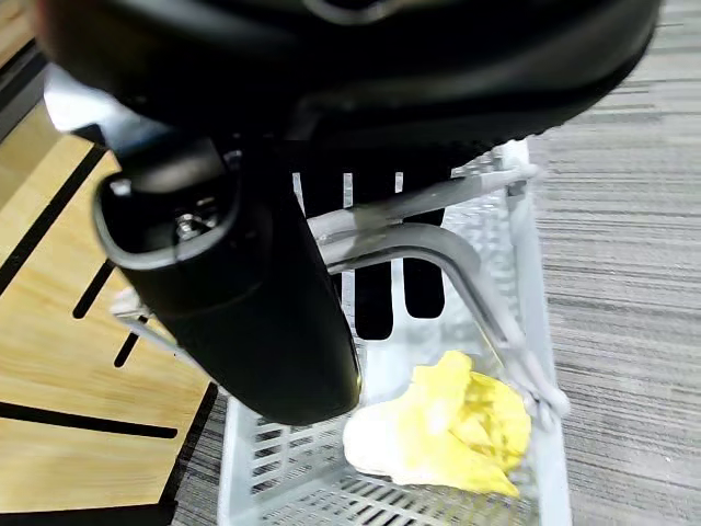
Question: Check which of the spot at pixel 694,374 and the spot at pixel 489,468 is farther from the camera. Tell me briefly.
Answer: the spot at pixel 694,374

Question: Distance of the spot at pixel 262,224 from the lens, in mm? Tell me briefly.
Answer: The depth is 61 mm.

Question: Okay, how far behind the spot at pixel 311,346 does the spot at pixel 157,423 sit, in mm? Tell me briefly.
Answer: Approximately 477 mm.

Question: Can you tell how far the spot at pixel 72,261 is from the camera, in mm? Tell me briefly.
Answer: I'd say 433 mm.

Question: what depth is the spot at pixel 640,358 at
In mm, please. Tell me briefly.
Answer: I'd estimate 530 mm.

